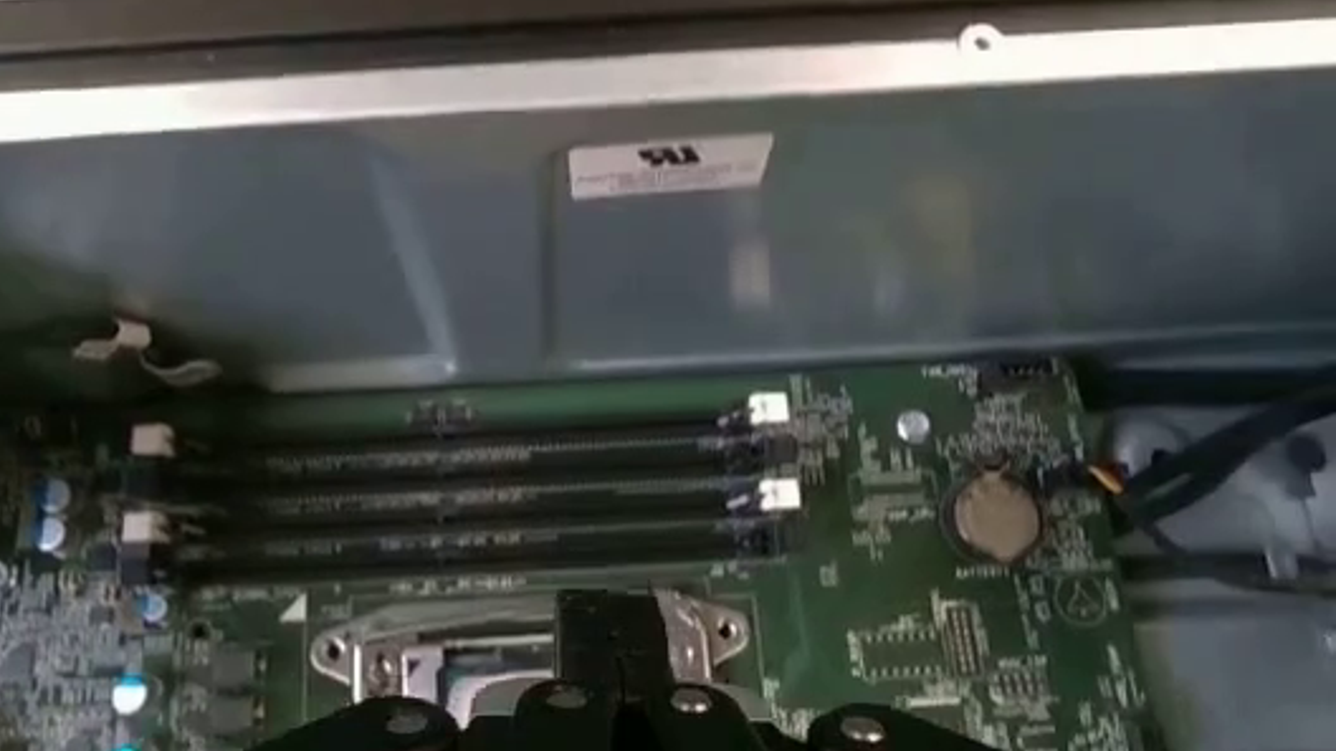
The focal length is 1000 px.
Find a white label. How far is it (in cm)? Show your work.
Position in the image: (692, 163)
Endpoints: (569, 173), (769, 159)
Size in pixels = √((769 − 569)² + (173 − 159)²) = 200 px
Physical size ≈ 3.0 cm
Depth = focal length × physical size / size in pixels = 1000 × 3.0 / 200 = 15.0 cm
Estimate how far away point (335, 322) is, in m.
0.218
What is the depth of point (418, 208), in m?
0.163
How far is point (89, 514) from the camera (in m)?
0.246
